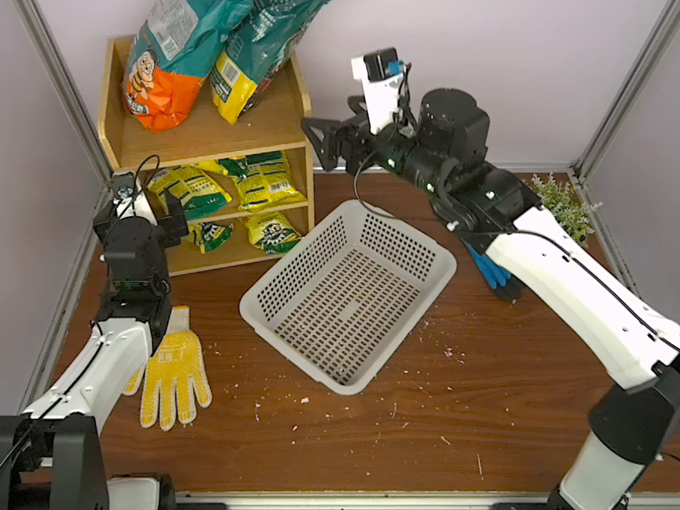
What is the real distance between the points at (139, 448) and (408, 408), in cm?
46.0
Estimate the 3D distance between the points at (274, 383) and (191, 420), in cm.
15.2
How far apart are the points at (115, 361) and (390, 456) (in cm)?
49.7
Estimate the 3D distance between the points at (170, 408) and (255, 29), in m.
0.65
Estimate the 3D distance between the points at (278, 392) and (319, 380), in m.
0.13
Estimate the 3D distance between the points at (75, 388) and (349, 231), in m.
0.66
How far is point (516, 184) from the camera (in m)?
0.53
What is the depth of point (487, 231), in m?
0.51
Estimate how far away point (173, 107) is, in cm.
80.0
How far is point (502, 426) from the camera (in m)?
0.85
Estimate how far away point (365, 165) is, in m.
0.63
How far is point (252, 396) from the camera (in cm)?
88.3
